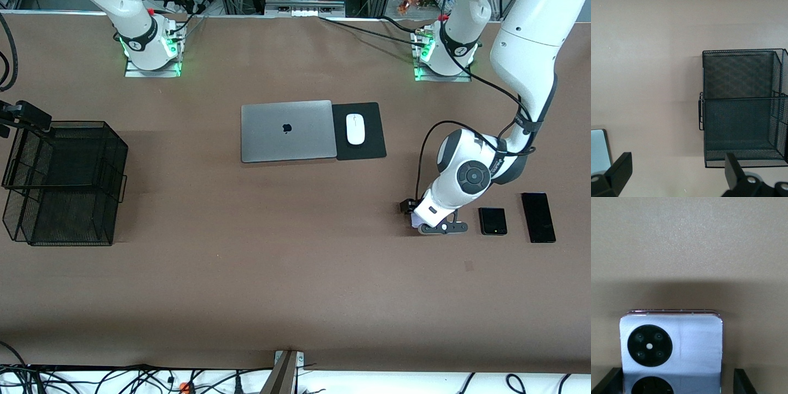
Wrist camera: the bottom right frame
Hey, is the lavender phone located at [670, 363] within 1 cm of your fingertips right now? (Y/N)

N

